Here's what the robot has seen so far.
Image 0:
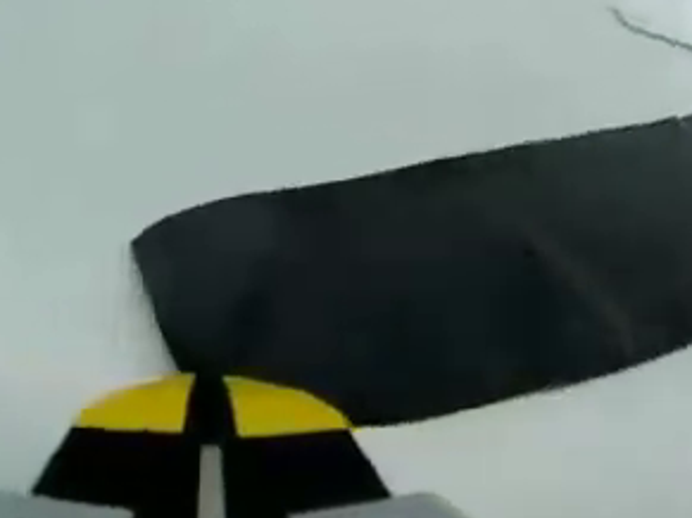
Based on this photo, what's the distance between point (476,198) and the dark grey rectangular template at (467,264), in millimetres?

35

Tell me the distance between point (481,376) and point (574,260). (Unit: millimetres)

67

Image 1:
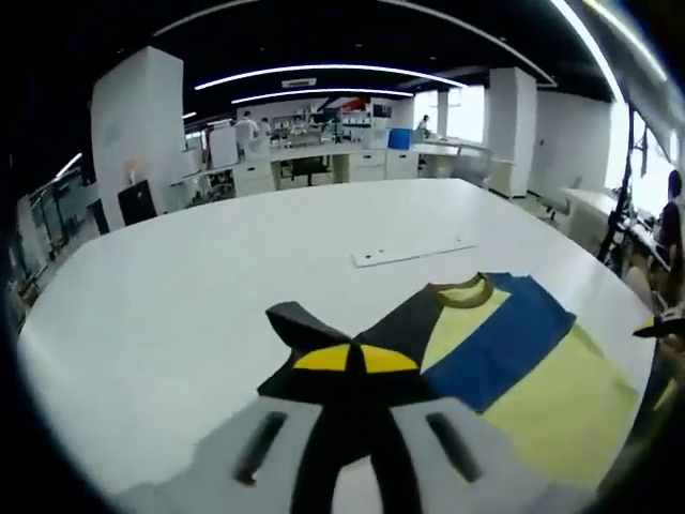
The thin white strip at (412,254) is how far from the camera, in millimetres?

458

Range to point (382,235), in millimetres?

534

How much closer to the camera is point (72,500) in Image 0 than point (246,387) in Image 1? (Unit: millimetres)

149

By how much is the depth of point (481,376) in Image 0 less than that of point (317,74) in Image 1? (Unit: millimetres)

4368

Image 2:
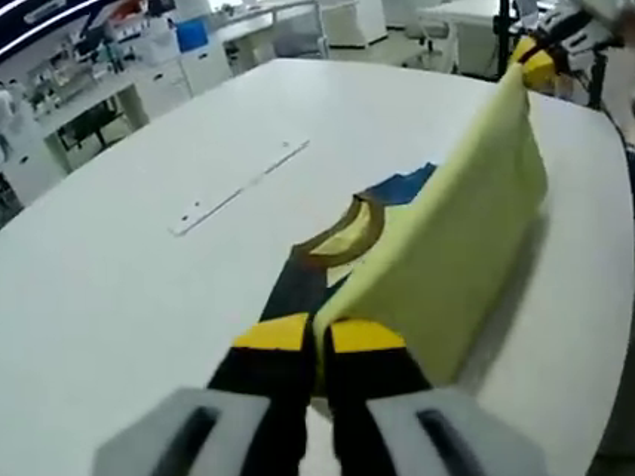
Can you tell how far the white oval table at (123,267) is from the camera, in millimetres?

414

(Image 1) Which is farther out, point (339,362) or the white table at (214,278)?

white table at (214,278)

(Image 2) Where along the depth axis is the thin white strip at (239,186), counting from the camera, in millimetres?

505

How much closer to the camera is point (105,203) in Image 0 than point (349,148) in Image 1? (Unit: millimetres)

2204

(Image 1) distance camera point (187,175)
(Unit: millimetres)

1776

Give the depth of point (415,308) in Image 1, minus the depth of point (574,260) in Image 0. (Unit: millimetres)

131

